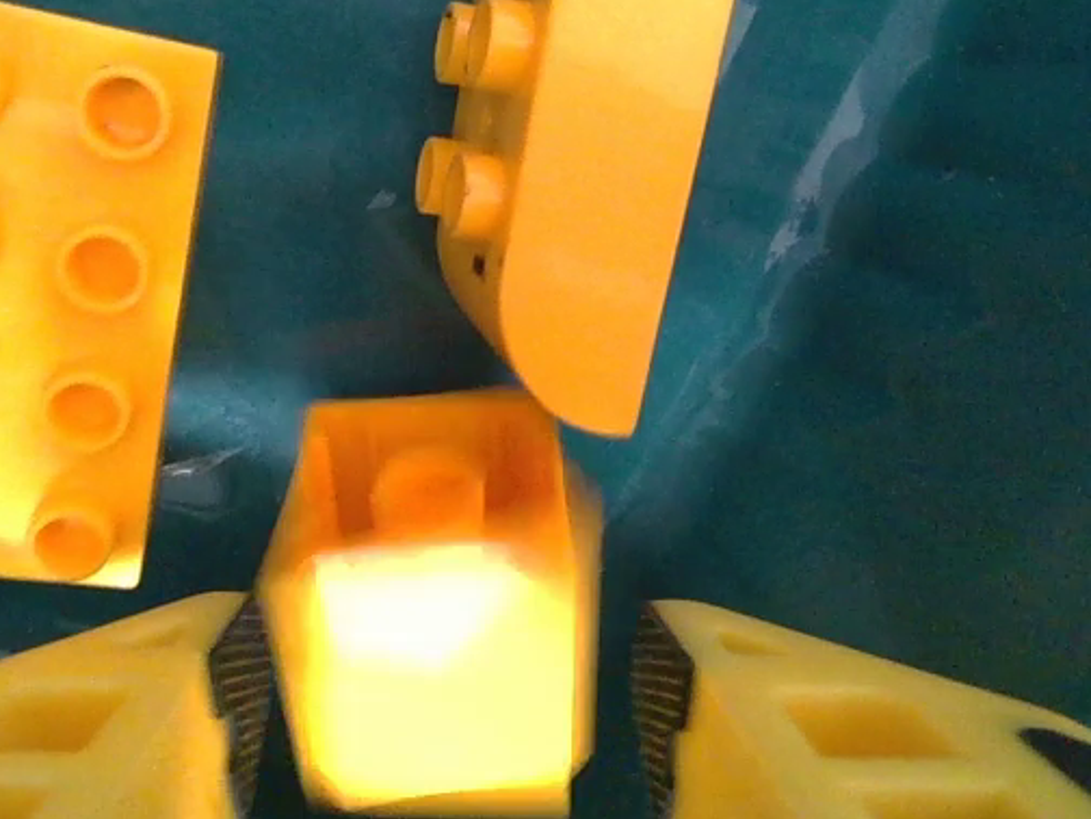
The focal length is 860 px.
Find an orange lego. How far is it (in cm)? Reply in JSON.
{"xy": [37, 137], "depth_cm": 8.4}
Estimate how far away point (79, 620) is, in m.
0.120
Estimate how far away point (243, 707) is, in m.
0.088
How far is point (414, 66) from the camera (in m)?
0.113
